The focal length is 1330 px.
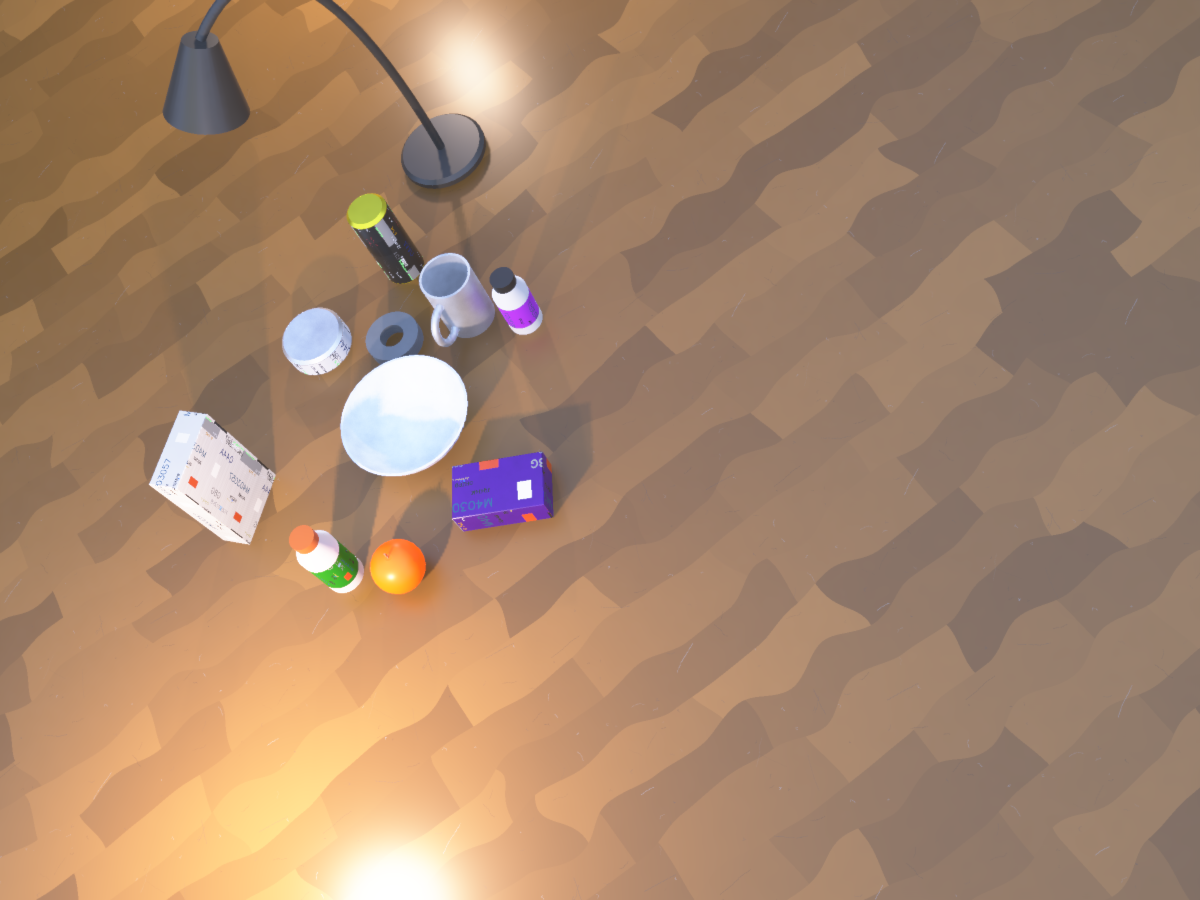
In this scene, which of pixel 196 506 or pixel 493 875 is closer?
pixel 493 875

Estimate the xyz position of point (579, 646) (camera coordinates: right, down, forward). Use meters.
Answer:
(-0.022, 0.216, 1.455)

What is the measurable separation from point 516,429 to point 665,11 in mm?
653

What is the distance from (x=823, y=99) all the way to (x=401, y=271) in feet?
1.92

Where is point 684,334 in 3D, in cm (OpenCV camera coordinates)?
(10.2, -13.9, 159.4)

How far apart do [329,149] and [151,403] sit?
0.44m

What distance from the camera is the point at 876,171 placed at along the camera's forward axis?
1.62m

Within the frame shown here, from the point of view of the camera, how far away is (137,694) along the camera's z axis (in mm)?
1572

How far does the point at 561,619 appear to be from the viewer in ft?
4.84

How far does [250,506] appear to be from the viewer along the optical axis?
5.294 ft

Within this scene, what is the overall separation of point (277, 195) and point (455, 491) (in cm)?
59.6

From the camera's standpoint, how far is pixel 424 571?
59.88 inches

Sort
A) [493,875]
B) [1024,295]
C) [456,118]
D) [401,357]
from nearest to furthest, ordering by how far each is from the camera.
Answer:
[493,875], [1024,295], [401,357], [456,118]

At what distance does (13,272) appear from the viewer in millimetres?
1933

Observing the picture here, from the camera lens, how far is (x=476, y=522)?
60.34 inches

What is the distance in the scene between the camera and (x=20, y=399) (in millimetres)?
1822

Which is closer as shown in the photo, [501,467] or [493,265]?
[501,467]
